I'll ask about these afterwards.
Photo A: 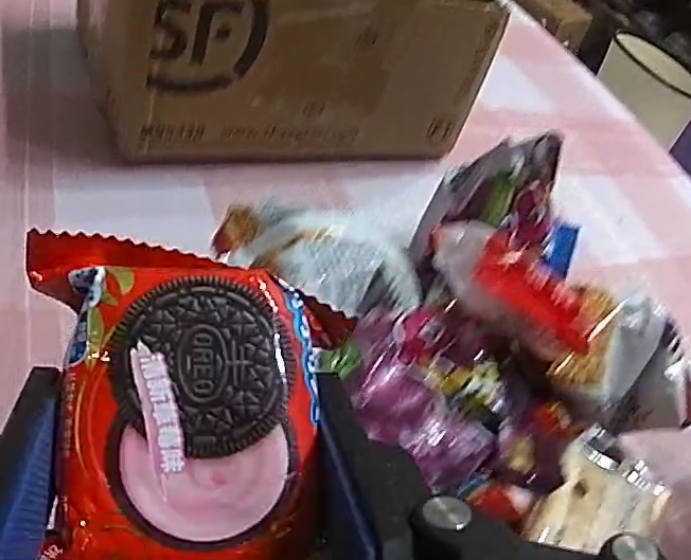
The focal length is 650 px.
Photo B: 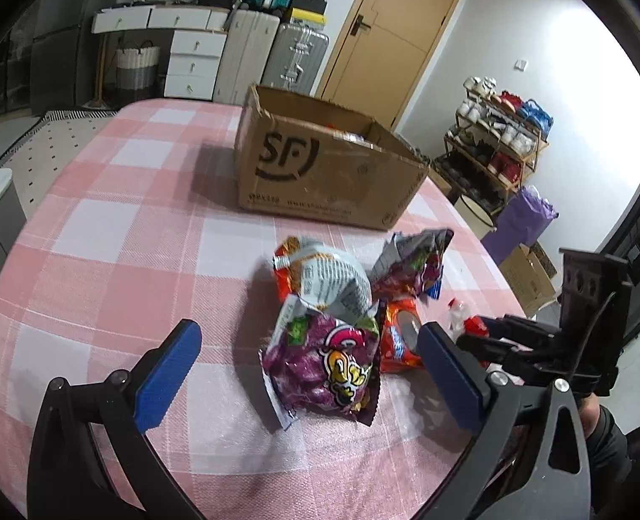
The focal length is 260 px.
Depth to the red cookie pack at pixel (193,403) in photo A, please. 10.0 cm
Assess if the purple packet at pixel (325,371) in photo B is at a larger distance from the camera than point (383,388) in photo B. no
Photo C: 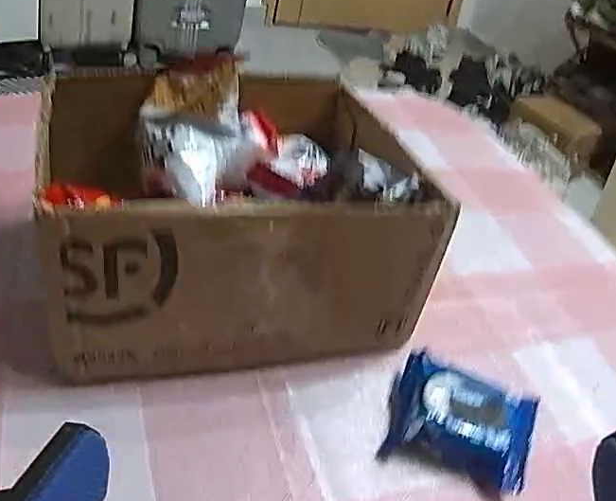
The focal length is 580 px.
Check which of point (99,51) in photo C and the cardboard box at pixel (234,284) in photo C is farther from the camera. point (99,51) in photo C
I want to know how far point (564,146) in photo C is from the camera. 178.8 cm
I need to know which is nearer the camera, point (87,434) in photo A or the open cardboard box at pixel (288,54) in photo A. point (87,434) in photo A
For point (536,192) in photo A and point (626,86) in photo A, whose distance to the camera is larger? point (626,86) in photo A
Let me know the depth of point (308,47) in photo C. 245.4 cm
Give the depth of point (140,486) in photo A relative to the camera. 9.4 cm
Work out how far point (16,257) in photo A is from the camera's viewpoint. 24.2 cm
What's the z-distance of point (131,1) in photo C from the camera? 173.3 cm
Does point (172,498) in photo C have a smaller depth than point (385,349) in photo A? no
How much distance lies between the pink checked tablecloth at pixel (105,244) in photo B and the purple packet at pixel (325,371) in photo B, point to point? 21.2 cm
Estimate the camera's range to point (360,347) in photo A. 20.1 cm
